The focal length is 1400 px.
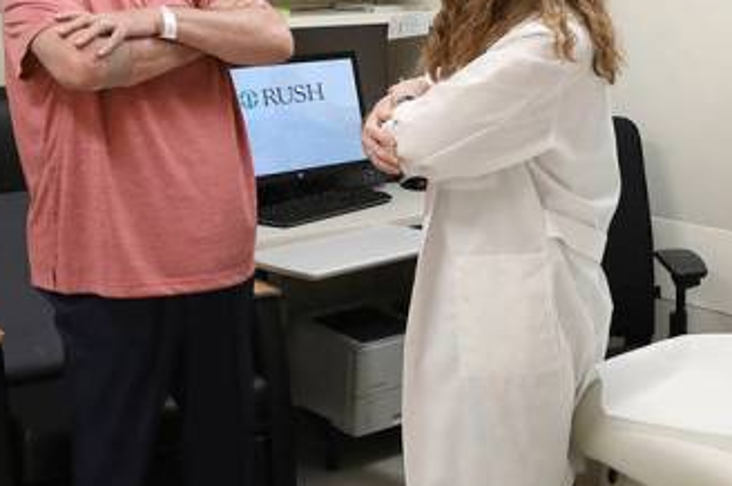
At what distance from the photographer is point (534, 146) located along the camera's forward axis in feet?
7.11

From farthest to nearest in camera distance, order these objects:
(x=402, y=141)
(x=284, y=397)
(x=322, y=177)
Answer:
(x=322, y=177) → (x=284, y=397) → (x=402, y=141)

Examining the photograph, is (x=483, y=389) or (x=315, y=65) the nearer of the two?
(x=483, y=389)

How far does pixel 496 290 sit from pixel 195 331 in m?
0.58

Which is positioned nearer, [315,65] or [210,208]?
[210,208]

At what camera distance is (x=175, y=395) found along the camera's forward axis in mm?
2581

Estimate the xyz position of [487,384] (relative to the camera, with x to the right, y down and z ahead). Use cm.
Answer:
(19, 23, 223)

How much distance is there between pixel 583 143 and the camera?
223 cm

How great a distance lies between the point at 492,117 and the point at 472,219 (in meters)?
0.19

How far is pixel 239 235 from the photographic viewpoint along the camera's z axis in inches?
96.9

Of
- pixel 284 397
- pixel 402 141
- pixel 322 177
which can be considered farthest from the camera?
pixel 322 177

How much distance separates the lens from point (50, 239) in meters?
2.37

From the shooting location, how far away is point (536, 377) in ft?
7.34

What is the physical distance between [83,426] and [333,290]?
158 centimetres

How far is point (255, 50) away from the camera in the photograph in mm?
2401

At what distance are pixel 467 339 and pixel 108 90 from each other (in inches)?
28.5

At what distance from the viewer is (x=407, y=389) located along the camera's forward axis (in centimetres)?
233

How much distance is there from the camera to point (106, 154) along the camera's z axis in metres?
2.33

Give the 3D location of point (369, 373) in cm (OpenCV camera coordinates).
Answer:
(1, 32, 342)

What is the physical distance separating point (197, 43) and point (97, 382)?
61 cm

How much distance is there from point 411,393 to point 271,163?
4.15 feet

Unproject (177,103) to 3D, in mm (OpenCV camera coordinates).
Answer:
(-322, -238, 2387)

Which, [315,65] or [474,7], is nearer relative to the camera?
[474,7]
